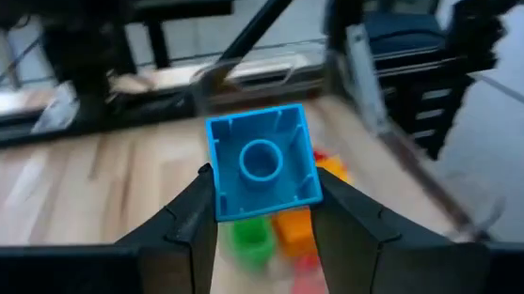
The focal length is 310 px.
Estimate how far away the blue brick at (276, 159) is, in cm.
9.8
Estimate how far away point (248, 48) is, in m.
0.403
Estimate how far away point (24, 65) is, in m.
2.819
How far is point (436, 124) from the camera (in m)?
0.531
